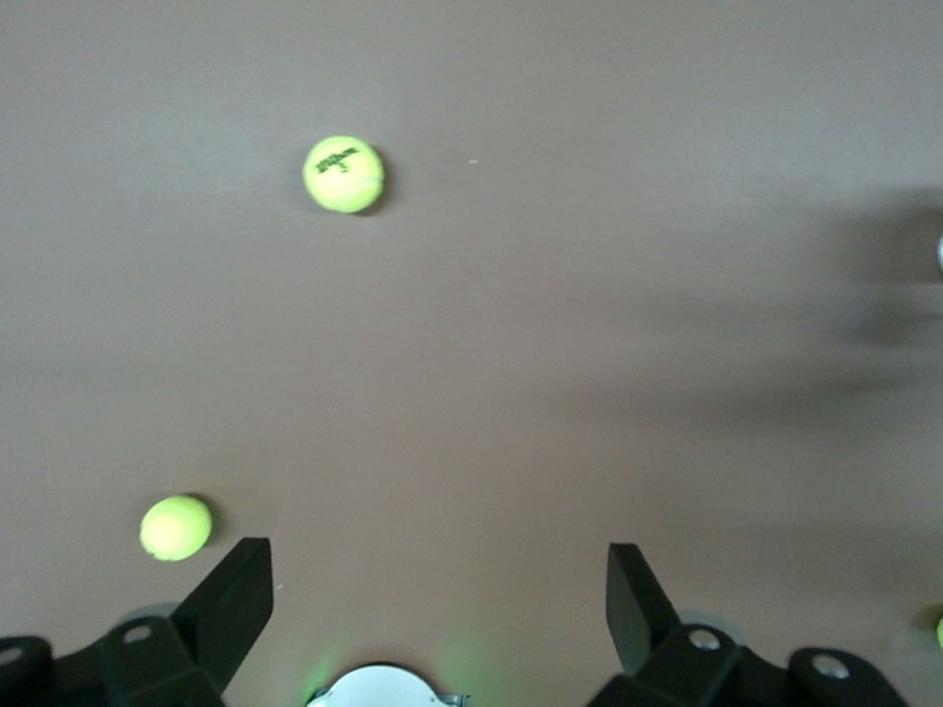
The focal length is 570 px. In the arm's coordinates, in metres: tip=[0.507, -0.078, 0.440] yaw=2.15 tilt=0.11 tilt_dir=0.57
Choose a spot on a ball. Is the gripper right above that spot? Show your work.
Ball: pixel (342, 170)
Going straight down, the gripper lands at: (466, 333)
Error right in the image ~ -0.104 m
Error up in the image ~ 0.160 m
Image right, in the arm's axes = (cos(yaw), sin(yaw)) = (cos(2.15), sin(2.15)) = (-0.547, 0.837)
Image up, in the arm's axes = (-sin(yaw), cos(yaw)) = (-0.837, -0.547)
Move = error right * image right + error up * image up = -0.104 * (-0.547, 0.837) + 0.160 * (-0.837, -0.547) = (-0.077, -0.175) m
Target = tip + move = (0.507, -0.078) + (-0.077, -0.175) = (0.430, -0.253) m
Length of the move = sqrt((-0.077)**2 + (-0.175)**2) = 0.191 m
Lined up (within 0.02 m)? 0.191 >= 0.02, so no
